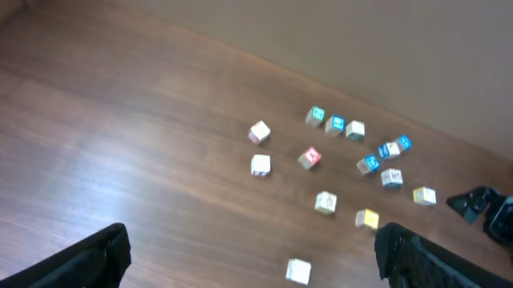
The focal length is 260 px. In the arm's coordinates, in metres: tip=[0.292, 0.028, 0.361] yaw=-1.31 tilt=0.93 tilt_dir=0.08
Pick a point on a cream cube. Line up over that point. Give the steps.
Cream cube: at (300, 267)
Going straight down, the gripper lands at: (200, 261)
Error right in the image: about 0.160 m
Error up in the image: about -0.006 m
Image right, in the arm's axes = (cos(yaw), sin(yaw)) = (cos(-1.31), sin(-1.31)) = (0.258, -0.966)
Image up, in the arm's axes = (-sin(yaw), cos(yaw)) = (0.966, 0.258)
Move = error right * image right + error up * image up = 0.160 * (0.258, -0.966) + (-0.006) * (0.966, 0.258) = (0.035, -0.156) m
Goal = tip + move = (0.292, 0.028) + (0.035, -0.156) = (0.327, -0.128) m
Distance to move = sqrt(0.035^2 + (-0.156)^2) = 0.160 m
Lined up already (within 0.02 m)? 0.160 >= 0.02, so no
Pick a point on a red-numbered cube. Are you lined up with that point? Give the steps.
Red-numbered cube: at (309, 159)
Going straight down, the gripper lands at: (200, 261)
Error right in the image: about 0.193 m
Error up in the image: about 0.191 m
Image right, in the arm's axes = (cos(yaw), sin(yaw)) = (cos(-1.31), sin(-1.31)) = (0.258, -0.966)
Image up, in the arm's axes = (-sin(yaw), cos(yaw)) = (0.966, 0.258)
Move = error right * image right + error up * image up = 0.193 * (0.258, -0.966) + 0.191 * (0.966, 0.258) = (0.234, -0.137) m
Goal = tip + move = (0.292, 0.028) + (0.234, -0.137) = (0.526, -0.109) m
Distance to move = sqrt(0.234^2 + (-0.137)^2) = 0.271 m
Lined up (within 0.02 m)? 0.271 >= 0.02, so no
